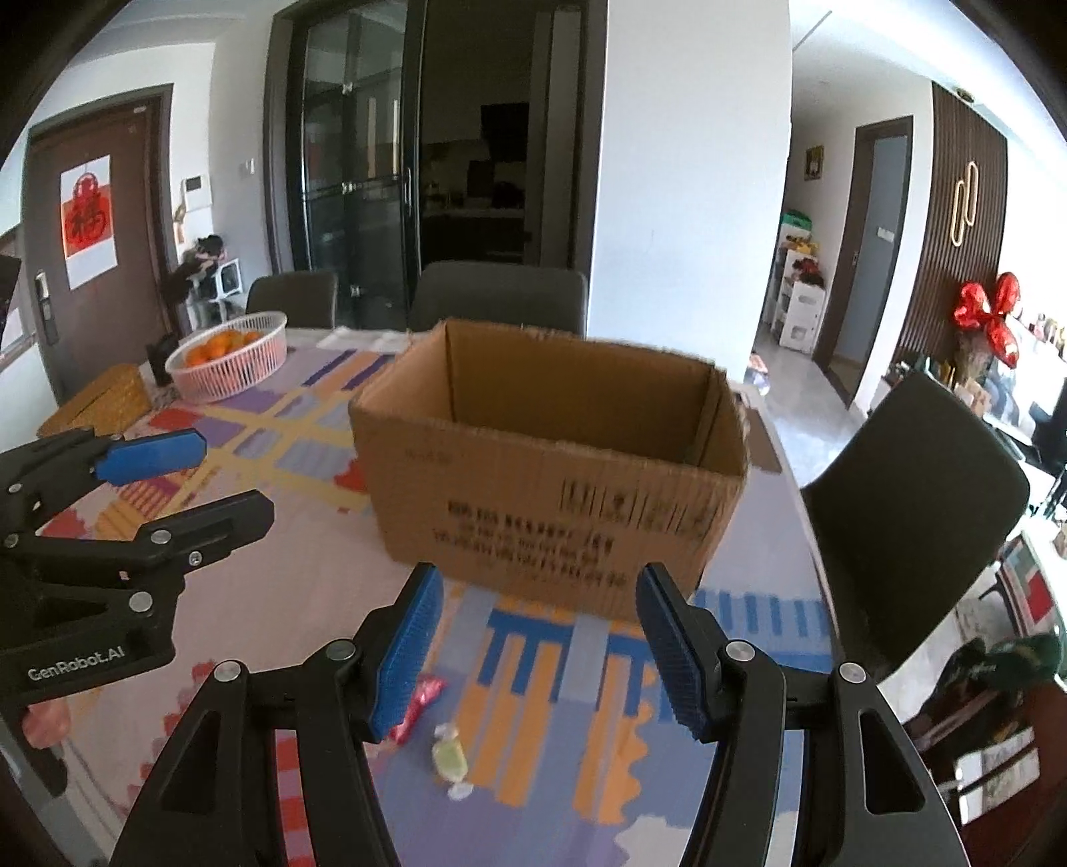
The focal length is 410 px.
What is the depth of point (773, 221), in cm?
99.1
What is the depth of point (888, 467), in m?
0.514
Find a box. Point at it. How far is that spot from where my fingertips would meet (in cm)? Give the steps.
Where the fingertips would meet: pixel (542, 572), depth ≈ 12.9 cm
Box: pixel (539, 465), depth ≈ 20.8 cm
Ahead = object depth - fingertip depth = 20.8 - 12.9 = 7.9 cm
Right of the fingertips ≈ -0.1 cm
Down from the fingertips ≈ -3.4 cm
Distance = √(ahead² + right² + down²) = √(7.9² + (-0.1)² + (-3.4)²) = 8.6 cm
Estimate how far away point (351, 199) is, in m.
1.415
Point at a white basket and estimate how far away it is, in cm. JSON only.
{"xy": [224, 377], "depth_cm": 51.1}
